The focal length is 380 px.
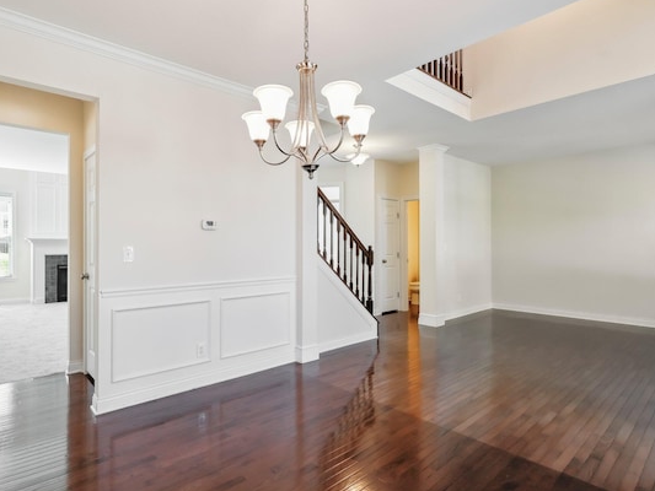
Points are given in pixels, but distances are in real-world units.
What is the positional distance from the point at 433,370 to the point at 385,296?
3263 millimetres

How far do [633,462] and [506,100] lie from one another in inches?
141

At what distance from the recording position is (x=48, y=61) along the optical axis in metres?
2.62

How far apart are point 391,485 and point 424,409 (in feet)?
3.44

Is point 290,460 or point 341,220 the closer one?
point 290,460

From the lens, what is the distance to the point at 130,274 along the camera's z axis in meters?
2.99

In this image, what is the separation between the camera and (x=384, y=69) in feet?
10.7

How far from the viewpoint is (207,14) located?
2.48 meters

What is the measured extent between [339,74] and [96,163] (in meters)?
2.15

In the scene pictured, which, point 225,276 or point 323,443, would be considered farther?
point 225,276

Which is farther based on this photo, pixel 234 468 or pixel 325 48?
pixel 325 48

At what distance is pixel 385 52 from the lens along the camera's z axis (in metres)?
3.00

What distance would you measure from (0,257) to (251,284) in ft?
25.2

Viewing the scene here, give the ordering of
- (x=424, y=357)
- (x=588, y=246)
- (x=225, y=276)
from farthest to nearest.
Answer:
1. (x=588, y=246)
2. (x=424, y=357)
3. (x=225, y=276)

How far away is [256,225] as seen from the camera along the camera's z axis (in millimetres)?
3820

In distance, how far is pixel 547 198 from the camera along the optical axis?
6.95 meters

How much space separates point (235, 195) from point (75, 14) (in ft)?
5.80

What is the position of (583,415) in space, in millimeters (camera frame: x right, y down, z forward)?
(1913, 1278, 2941)

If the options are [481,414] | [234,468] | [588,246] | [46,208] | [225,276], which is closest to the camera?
[234,468]

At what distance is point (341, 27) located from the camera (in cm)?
267

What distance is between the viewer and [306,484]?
203 centimetres

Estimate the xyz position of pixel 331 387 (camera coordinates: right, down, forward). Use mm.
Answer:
(29, 1286, 3443)

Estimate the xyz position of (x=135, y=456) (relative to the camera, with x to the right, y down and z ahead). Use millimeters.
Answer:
(-1173, 1287, 2260)
